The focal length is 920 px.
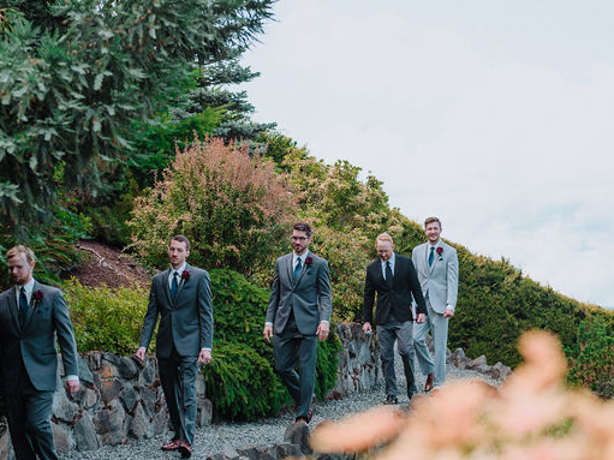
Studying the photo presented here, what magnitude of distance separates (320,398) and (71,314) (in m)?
3.92

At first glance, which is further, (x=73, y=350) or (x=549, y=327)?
(x=549, y=327)

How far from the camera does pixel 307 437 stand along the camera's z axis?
919 cm

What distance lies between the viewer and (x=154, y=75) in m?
6.10

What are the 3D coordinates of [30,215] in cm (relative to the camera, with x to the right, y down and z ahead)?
(-184, -10, 599)

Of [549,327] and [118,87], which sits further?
[549,327]

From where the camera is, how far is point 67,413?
31.2ft

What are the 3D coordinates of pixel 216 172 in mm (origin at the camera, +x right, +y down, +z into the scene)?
(-1495, -954, 15139)

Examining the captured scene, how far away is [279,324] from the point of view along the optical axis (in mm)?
10473

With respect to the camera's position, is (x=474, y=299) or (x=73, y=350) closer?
(x=73, y=350)

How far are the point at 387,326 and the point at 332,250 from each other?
17.7 feet

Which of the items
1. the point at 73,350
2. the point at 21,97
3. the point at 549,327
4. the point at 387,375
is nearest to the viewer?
the point at 21,97

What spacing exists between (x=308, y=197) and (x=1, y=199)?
1415 cm

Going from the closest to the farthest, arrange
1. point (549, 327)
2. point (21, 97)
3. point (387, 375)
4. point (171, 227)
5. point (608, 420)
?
1. point (608, 420)
2. point (21, 97)
3. point (387, 375)
4. point (171, 227)
5. point (549, 327)

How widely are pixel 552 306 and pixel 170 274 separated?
1196cm

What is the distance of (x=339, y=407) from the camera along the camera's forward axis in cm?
1318

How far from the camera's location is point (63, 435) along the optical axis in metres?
9.37

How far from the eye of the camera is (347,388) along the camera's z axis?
47.7 ft

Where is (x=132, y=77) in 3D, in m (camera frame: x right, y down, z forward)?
(-1.13, -0.99, 5.87)

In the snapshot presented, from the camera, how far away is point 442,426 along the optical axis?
2.65 feet

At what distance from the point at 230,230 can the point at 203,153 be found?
56.7 inches

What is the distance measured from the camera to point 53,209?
255 inches

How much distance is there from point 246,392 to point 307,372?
1.11 m
